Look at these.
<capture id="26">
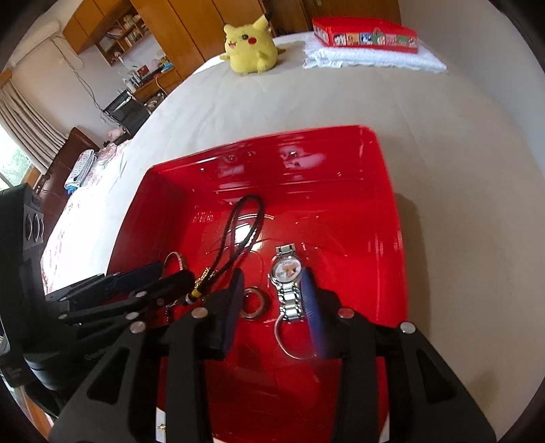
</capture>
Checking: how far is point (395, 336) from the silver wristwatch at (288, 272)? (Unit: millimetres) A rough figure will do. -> 103 millimeters
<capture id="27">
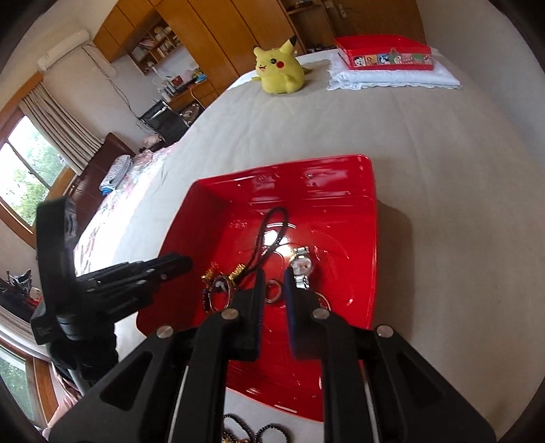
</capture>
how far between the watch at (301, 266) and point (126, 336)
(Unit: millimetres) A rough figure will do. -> 356 millimeters
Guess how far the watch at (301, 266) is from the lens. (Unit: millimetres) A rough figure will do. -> 210 millimeters
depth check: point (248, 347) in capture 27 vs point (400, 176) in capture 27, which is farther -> Point (400, 176) in capture 27
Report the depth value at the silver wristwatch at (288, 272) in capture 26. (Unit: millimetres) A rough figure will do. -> 160 millimeters
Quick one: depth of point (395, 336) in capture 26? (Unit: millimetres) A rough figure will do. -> 64 millimeters
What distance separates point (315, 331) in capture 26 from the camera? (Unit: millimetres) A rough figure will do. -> 75 millimeters
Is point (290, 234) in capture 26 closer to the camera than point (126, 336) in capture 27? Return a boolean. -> True
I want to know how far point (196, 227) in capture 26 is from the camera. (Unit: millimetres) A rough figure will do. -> 235 millimeters
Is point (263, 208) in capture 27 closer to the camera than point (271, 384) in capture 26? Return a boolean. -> False
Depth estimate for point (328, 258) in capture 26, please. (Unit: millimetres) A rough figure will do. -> 171 millimeters
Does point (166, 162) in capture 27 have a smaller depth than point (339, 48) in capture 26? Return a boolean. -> False
